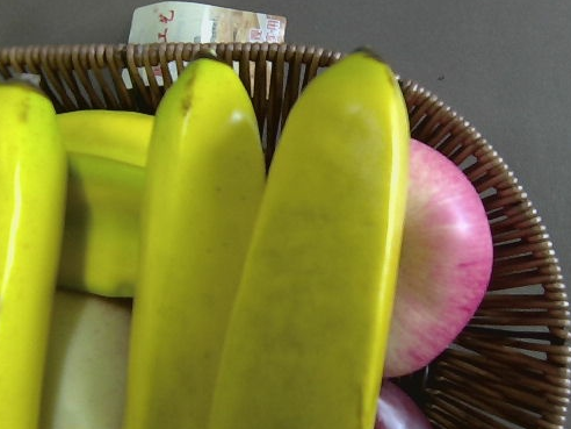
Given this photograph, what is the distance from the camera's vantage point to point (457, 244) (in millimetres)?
157

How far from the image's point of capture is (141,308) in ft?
0.486

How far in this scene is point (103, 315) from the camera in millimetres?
179

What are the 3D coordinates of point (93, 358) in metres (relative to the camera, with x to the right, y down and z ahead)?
(-0.062, 0.046, 0.172)

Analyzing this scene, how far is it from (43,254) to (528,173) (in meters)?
0.199

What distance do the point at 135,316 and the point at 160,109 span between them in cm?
5.9

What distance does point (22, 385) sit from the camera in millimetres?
141

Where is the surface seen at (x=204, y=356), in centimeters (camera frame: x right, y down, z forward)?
(-2.2, 3.8, 14.4)

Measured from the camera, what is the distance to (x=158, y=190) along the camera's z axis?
5.80 inches

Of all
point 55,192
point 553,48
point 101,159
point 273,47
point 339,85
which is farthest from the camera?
point 553,48

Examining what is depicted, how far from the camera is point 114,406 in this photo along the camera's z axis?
0.558ft

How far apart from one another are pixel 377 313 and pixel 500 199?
101 millimetres

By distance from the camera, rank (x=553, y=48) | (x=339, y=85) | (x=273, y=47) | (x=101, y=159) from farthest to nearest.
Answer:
(x=553, y=48) → (x=273, y=47) → (x=101, y=159) → (x=339, y=85)

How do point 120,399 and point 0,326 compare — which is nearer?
point 0,326

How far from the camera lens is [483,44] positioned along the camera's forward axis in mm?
243

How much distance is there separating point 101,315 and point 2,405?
0.047m

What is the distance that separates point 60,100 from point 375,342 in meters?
0.173

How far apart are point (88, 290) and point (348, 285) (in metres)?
0.100

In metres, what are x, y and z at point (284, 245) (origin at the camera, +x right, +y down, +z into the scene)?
(0.000, 0.007, 0.125)

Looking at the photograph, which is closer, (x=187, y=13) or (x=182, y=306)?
(x=182, y=306)

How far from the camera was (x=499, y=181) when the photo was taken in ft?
0.645

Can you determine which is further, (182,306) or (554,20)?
(554,20)

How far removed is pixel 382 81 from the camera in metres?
0.135
